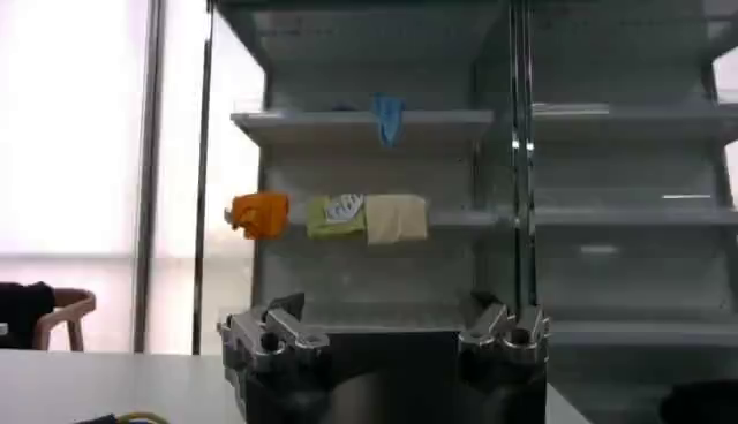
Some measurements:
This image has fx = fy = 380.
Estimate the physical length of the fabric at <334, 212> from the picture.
roughly 0.6 feet

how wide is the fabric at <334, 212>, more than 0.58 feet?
no

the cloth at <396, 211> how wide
roughly 0.6 feet

